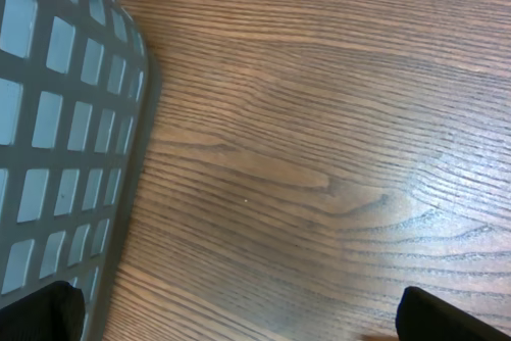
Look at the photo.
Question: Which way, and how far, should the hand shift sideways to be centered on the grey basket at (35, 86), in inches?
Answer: 3.4 left

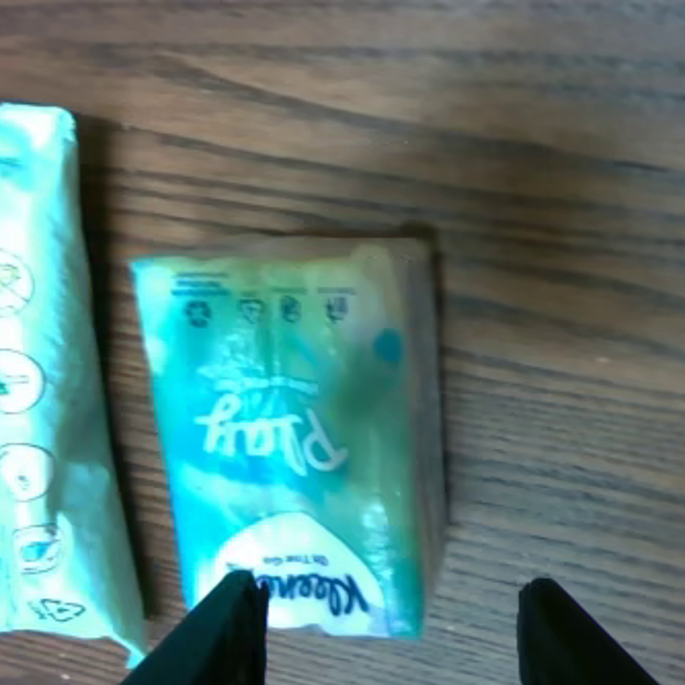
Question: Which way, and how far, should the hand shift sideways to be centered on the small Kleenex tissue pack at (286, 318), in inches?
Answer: 0.8 left

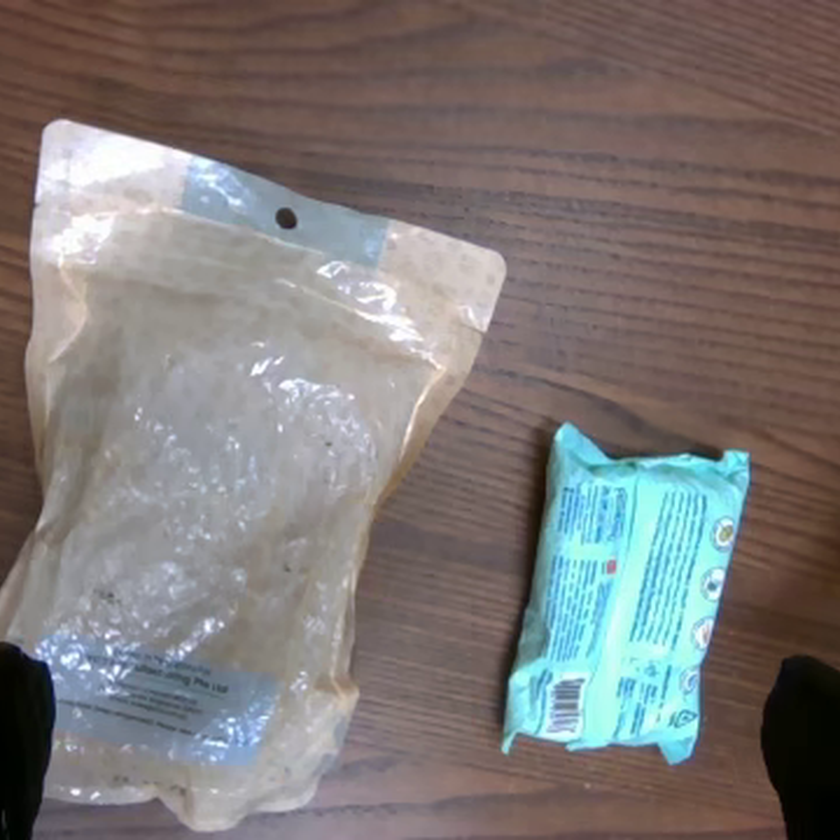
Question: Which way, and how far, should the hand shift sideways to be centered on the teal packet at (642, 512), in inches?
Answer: 3.5 right

